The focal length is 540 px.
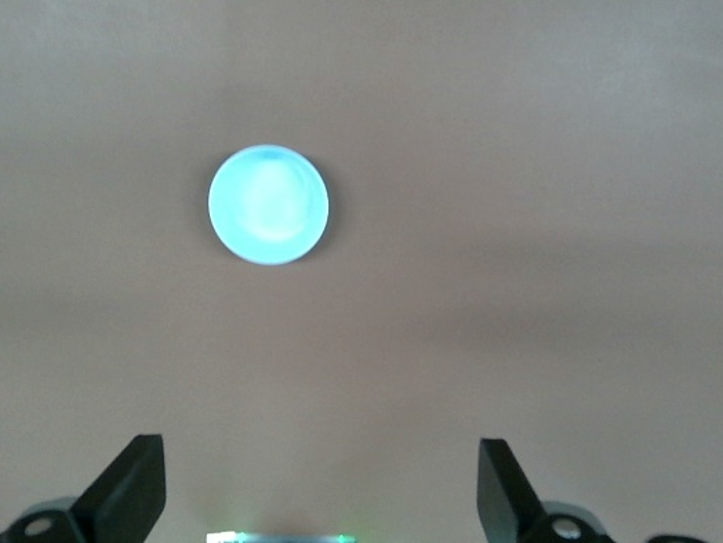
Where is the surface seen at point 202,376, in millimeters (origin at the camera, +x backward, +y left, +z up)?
(-634, 188, -124)

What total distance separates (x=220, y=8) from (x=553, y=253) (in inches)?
17.45

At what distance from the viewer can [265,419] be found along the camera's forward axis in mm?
657

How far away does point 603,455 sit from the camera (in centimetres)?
70.4

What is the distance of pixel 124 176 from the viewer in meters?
0.558

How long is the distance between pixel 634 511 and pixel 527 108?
0.568 metres

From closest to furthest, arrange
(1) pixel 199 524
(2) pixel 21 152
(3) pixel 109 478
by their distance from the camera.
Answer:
(3) pixel 109 478
(2) pixel 21 152
(1) pixel 199 524

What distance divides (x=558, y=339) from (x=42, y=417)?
24.65 inches

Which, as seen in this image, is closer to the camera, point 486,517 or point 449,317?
point 486,517

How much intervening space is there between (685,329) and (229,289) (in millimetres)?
552

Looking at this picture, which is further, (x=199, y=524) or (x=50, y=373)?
(x=199, y=524)

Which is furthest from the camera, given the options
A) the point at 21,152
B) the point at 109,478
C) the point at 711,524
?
the point at 711,524

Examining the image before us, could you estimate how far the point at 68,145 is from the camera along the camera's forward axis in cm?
54.5

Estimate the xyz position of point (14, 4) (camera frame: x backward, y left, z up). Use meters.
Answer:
(-0.503, 0.335, 0.257)

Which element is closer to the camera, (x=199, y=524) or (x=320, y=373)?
(x=320, y=373)

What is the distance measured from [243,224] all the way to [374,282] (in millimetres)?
160

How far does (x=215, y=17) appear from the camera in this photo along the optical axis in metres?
0.517

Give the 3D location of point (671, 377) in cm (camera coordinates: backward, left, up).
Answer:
(-67.5, -39.2, -13.4)

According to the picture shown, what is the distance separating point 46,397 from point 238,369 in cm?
22.9

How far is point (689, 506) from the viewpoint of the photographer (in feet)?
2.426

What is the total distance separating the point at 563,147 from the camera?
57.7cm

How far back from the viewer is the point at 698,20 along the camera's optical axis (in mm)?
545

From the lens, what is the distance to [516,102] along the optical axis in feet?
1.835
